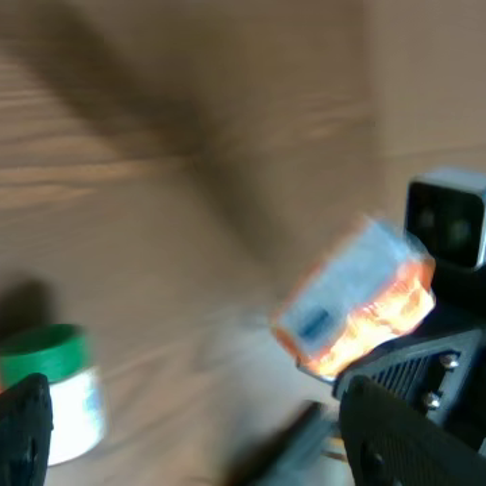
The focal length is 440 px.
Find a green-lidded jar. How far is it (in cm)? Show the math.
Location: (47, 350)
Opposite edges: (34, 329), (76, 455)
Apparent span = sqrt((76 - 34)**2 + (455 - 329)**2) = 133 px
True span ~ 9.5 cm
Depth = focal length * true span / apparent span = 440 * 9.5 / 133 = 31.4 cm
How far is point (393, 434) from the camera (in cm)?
7.1
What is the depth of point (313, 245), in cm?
66.6
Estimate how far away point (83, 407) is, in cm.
31.0
